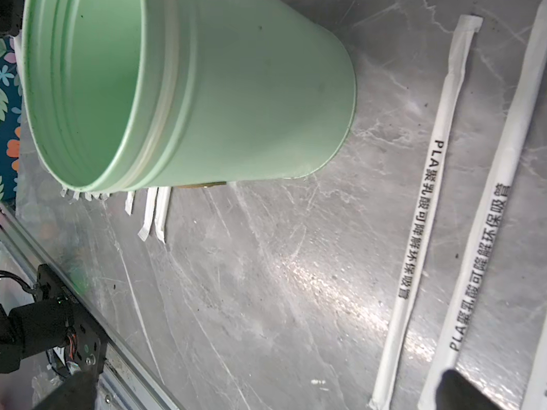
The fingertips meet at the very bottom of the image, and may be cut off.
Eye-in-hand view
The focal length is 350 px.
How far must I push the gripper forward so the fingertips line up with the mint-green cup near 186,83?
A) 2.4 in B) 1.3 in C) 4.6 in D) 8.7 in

A

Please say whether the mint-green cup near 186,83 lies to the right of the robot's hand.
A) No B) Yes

A

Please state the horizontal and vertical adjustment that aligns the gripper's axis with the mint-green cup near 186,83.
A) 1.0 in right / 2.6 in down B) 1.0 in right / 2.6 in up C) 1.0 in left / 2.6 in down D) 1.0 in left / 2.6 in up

D

